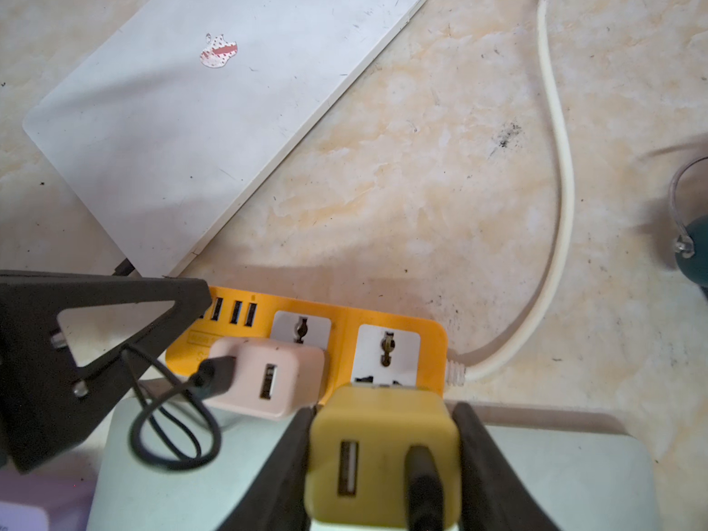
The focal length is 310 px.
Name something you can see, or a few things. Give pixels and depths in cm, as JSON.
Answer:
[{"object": "pink adapter", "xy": [267, 377], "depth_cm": 12.8}, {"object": "white laptop", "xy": [219, 51], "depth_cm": 26.2}, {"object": "yellow-green charger", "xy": [380, 453], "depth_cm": 7.3}]

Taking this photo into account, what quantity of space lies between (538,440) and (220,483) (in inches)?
6.88

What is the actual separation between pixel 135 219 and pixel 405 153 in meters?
0.203

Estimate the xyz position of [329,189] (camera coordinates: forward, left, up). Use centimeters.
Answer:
(22.7, 1.7, 5.3)

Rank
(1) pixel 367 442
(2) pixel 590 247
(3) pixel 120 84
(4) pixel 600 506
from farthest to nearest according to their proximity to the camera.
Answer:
(3) pixel 120 84
(2) pixel 590 247
(4) pixel 600 506
(1) pixel 367 442

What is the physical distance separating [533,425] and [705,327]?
112 millimetres

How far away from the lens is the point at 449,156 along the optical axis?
214 millimetres

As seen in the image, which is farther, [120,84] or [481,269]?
[120,84]

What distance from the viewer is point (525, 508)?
0.053m

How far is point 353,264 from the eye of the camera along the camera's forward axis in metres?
0.210

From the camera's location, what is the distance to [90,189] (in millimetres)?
254

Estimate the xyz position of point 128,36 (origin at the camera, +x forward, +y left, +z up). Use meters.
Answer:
(0.289, 0.201, 0.192)

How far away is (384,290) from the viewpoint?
0.659 ft

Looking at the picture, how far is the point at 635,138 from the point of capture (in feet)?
0.621

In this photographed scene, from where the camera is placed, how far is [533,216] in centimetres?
19.2

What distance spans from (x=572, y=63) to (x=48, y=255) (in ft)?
1.405

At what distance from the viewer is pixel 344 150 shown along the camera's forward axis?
9.14 inches

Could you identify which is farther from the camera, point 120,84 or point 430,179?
point 120,84
